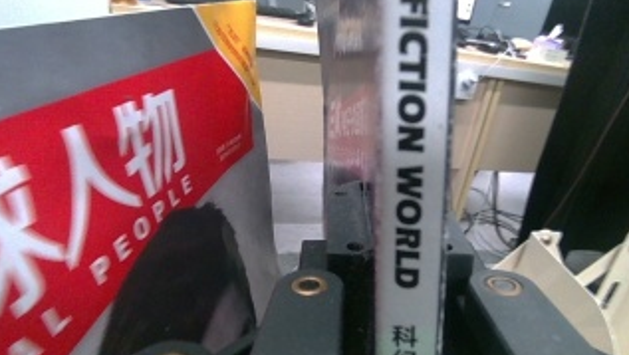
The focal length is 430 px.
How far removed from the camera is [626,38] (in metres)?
1.182

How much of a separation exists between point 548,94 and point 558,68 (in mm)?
97

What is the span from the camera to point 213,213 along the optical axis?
0.552 feet

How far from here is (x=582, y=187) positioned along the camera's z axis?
1.318 metres

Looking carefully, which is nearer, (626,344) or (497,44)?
(626,344)

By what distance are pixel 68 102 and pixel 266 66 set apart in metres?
1.253

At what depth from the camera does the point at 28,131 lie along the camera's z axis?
0.089 metres

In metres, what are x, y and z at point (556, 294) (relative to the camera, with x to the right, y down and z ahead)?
(0.146, 0.071, 0.248)

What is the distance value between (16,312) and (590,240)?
1668 millimetres

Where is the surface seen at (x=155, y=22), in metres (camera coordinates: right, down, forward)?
(-0.047, -0.046, 0.131)

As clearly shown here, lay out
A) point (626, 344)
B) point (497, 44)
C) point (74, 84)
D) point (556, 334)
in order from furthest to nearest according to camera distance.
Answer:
point (497, 44) → point (626, 344) → point (74, 84) → point (556, 334)

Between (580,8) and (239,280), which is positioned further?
(580,8)

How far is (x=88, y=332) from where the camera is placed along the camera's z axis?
9.9 centimetres

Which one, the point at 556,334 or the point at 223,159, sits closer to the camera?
the point at 556,334

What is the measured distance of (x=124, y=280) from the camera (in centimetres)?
11.4

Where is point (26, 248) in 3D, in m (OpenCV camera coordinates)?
(-0.056, 0.014, 0.086)

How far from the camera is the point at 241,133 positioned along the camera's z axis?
0.195 meters

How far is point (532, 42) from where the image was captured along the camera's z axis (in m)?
1.874

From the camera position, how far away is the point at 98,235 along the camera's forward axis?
0.106 m

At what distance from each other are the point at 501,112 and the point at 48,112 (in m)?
1.647

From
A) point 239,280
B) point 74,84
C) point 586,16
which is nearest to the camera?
point 74,84

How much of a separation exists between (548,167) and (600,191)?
6.91 inches

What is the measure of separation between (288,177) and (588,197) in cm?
125.3
